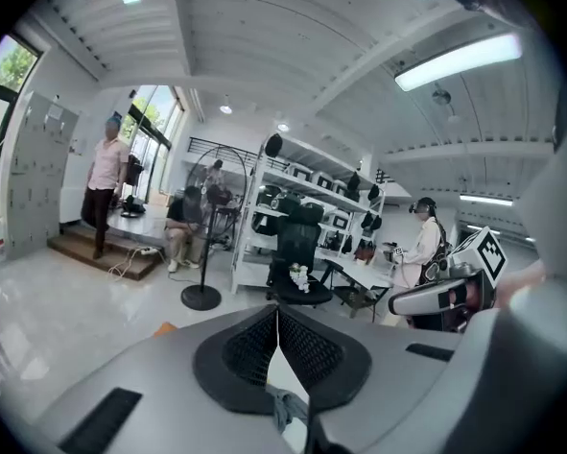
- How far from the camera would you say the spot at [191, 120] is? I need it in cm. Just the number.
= 571
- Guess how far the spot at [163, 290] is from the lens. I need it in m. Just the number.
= 1.19
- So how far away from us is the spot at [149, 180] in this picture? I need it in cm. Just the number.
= 437
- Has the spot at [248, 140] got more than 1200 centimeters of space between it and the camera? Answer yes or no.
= No
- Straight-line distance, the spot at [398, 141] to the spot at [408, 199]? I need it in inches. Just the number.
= 114
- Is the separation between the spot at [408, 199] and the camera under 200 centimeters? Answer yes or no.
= No
